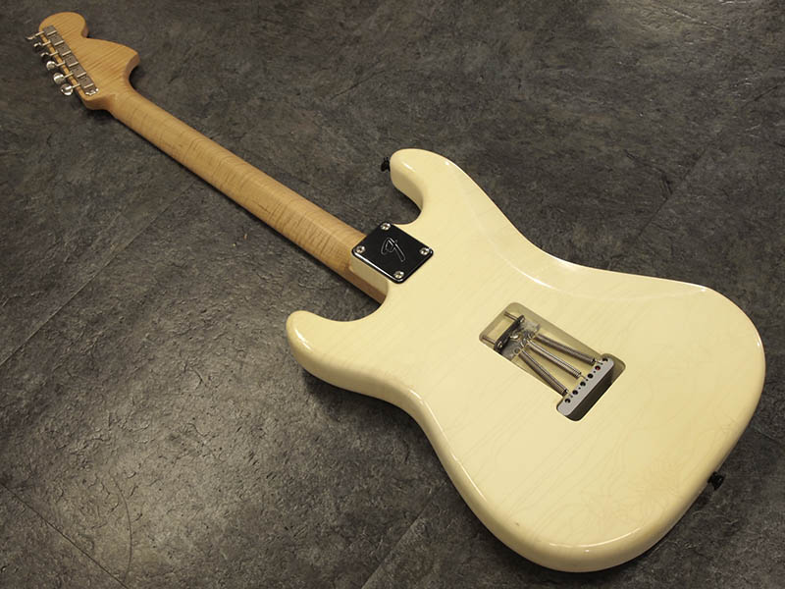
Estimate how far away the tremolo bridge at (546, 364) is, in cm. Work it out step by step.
Opposite edges: (502, 310), (602, 396)
Real size ≈ 12.0 cm
Apparent size = √((602 - 502)² + (396 - 310)²) = 132 px
Focal length ≈ 1130 px
Depth = focal length × real size / apparent size = 1130 × 12.0 / 132 = 102.7 cm
